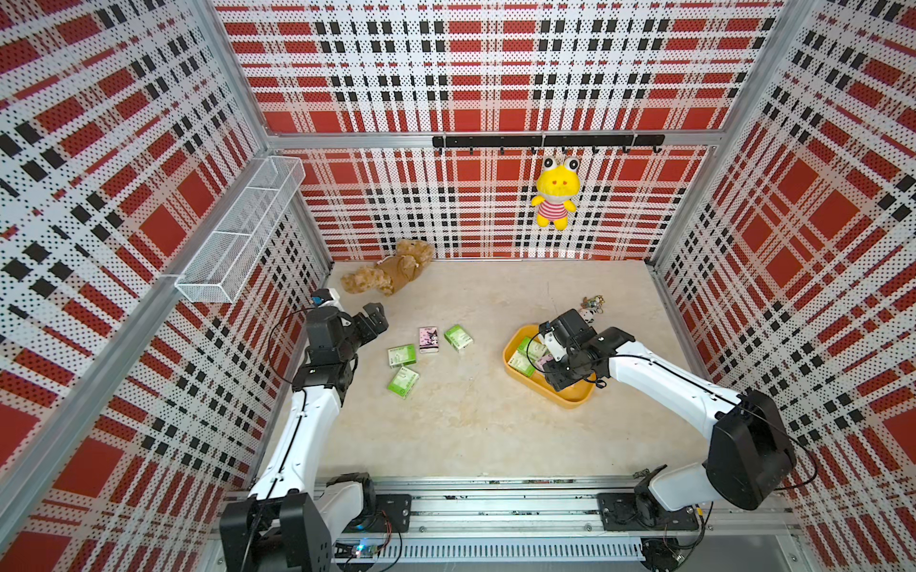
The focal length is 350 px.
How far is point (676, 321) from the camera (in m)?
1.114
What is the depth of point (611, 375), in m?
0.598
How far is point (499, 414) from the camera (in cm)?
89.7
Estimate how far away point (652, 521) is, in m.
0.665
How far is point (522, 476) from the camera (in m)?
0.816
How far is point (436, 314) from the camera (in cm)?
111.0
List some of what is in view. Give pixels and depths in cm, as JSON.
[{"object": "green tissue pack", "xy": [403, 355], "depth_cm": 97.3}, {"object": "pink tissue pack", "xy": [428, 337], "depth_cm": 101.2}, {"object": "brown teddy bear", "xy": [411, 257], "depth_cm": 106.9}, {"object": "small keychain toy", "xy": [597, 301], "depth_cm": 110.5}]
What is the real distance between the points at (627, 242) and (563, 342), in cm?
69.2
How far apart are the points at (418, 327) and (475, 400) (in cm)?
28.8
